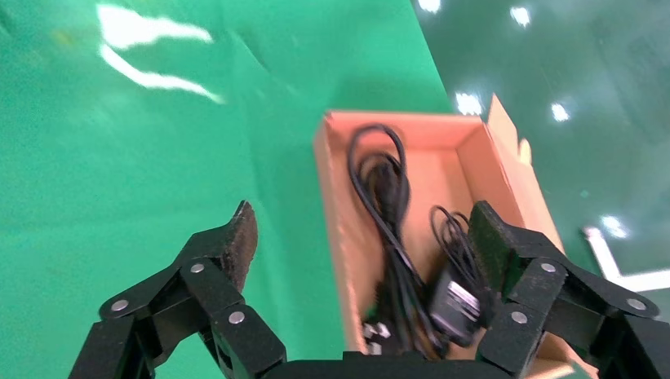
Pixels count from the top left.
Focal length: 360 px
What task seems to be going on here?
The gripper seems to be packing or unpacking a black adapter and cables.

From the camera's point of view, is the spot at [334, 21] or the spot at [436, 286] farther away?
The spot at [334, 21] is the farther one.

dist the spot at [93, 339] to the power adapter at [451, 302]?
282 millimeters

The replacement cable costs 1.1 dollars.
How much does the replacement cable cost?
1.1 dollars

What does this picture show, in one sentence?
A black gripper is positioned over an open cardboard box of black cables and an adapter on a green surface.

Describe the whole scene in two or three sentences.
Two black gripper fingers reach in from the bottom of the view, over an open cardboard box holding black cables and a black power adapter. The box sits on a shiny green surface. Beyond the edge of that surface is a darker green, glossy floor reflecting bright lights.

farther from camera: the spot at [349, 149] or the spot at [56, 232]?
I think the spot at [349, 149].

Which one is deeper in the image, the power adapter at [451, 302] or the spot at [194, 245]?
The power adapter at [451, 302] is more distant.

